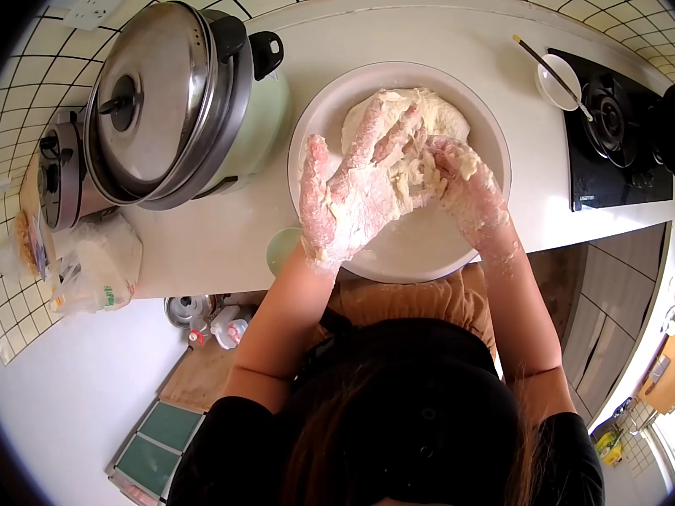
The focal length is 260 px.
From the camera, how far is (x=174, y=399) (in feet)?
3.083

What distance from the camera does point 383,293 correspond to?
381mm

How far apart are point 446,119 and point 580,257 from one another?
140.4 centimetres

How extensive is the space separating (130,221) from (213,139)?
0.552 metres

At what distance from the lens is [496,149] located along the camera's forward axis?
32.4cm

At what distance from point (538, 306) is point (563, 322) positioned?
5.320 feet

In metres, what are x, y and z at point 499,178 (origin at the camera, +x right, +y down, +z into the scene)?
(0.254, -0.118, 0.339)

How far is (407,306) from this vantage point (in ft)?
1.166

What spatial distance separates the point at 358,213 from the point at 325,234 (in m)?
0.044

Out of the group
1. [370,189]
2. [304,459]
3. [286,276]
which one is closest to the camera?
[304,459]

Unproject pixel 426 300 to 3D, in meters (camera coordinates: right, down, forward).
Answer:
(0.127, 0.069, 0.354)

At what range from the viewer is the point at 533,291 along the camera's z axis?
23.2 cm

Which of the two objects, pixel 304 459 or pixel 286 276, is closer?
pixel 304 459

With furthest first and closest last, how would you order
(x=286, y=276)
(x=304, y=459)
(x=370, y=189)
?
1. (x=286, y=276)
2. (x=370, y=189)
3. (x=304, y=459)

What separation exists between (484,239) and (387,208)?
0.107 m

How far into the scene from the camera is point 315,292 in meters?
0.275

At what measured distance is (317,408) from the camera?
171 millimetres

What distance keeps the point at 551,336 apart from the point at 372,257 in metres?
0.313

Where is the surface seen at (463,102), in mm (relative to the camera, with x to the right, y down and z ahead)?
(191, -234, 316)

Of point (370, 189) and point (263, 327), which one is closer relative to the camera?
point (370, 189)

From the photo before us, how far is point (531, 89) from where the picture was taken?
34.3 centimetres

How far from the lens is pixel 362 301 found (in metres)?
0.380

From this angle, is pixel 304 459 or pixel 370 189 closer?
pixel 304 459
